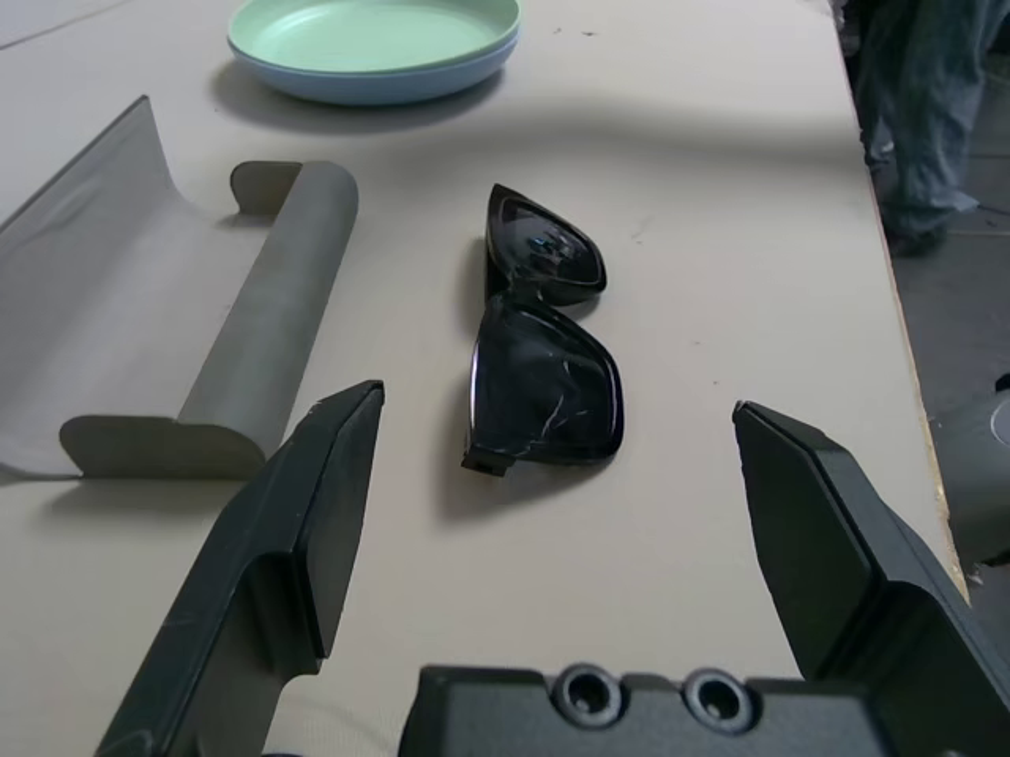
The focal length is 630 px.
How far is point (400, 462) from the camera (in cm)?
19.0
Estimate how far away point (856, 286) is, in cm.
25.5
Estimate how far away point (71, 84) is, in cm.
40.9
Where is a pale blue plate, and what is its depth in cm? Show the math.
Pixel: (366, 79)
Endpoints: (234, 53), (510, 53)
Size in pixels = 510 - 234 = 276 px
Real size: about 16.4 cm
Depth = focal length * real size / size in pixels = 630 * 16.4 / 276 = 37.4 cm
